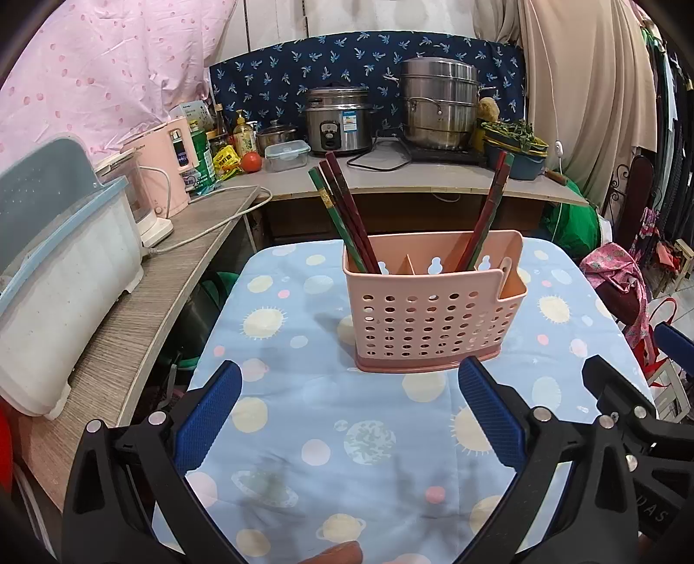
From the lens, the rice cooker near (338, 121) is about 78.3 cm away.
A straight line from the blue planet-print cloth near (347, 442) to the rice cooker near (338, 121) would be 88.9 cm long.
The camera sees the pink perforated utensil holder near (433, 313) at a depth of 23.2 cm.
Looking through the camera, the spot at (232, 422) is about 25.6 cm away.
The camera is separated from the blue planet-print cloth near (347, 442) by 23.7 cm.
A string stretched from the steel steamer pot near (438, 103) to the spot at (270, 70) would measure 75.1 cm.
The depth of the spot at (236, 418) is 26.0 cm.
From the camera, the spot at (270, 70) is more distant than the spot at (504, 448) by 79.8 cm.
